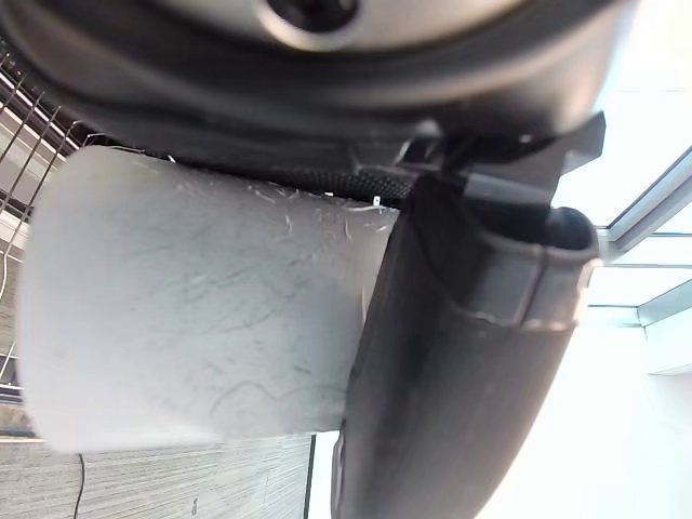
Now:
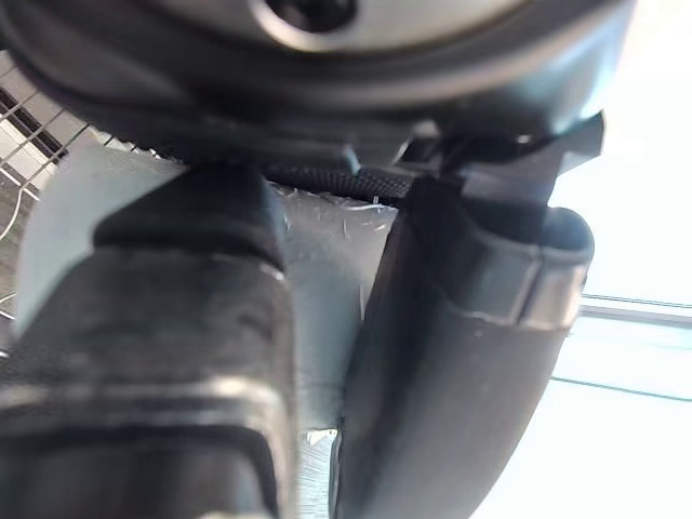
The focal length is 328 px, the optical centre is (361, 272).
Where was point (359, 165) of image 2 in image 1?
on the gripper
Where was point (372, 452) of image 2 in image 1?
on the gripper
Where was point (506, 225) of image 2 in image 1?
on the gripper
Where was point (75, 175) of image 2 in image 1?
moved
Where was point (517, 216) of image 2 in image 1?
on the gripper
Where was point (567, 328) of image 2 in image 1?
on the gripper
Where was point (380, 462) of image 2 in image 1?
on the gripper
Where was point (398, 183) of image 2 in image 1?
on the gripper
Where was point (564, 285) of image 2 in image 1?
on the gripper
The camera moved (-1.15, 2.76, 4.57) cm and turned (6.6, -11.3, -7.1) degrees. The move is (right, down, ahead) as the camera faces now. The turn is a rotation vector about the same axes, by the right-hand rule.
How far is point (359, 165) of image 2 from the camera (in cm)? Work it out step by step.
Same point in image 1: it moves with the camera, so can't triangulate
Depth by eye ~ 6.1 cm
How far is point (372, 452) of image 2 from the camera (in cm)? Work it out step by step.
Same point in image 1: it moves with the camera, so can't triangulate
Depth by eye ~ 7.1 cm
